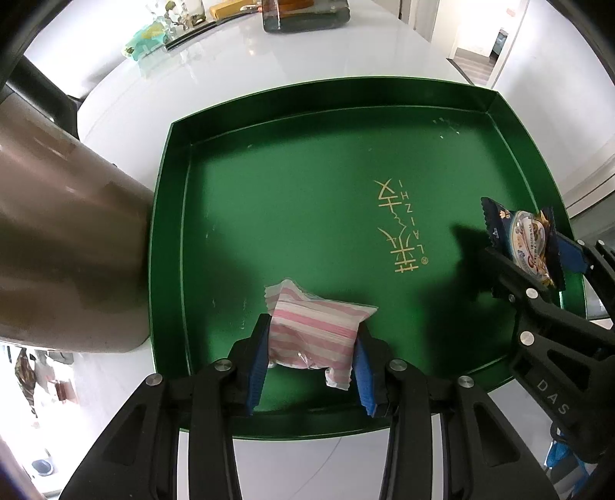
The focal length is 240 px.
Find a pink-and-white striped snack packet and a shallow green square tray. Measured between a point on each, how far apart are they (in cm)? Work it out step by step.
Pink-and-white striped snack packet: pixel (312, 332), depth ≈ 10.3 cm
Shallow green square tray: pixel (272, 183), depth ≈ 15.0 cm
Difference across the image ≈ 8.7 cm
Depth difference = 15.0 - 10.3 = 4.7 cm
Straight-line distance = √(difference across the image² + depth difference²) = √(8.7² + 4.7²) = 9.9 cm
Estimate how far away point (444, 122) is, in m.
0.152
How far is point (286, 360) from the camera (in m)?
0.103
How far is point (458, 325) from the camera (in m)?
0.118
